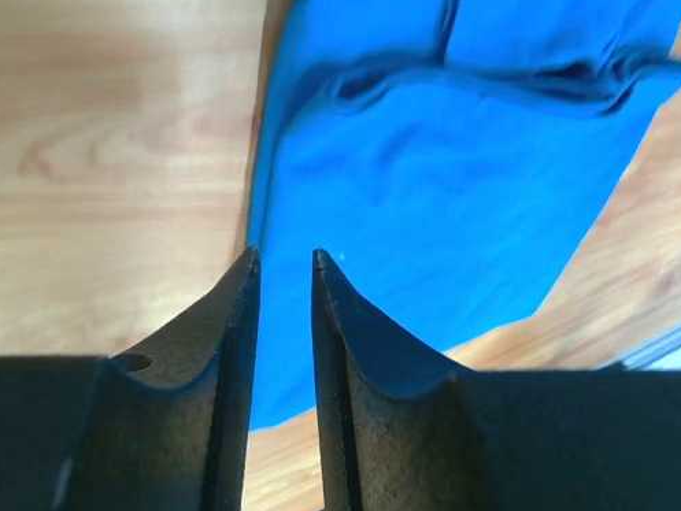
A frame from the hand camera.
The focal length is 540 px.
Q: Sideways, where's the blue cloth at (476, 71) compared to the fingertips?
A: right: 2.9 inches
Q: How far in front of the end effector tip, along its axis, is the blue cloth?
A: about 3.5 inches
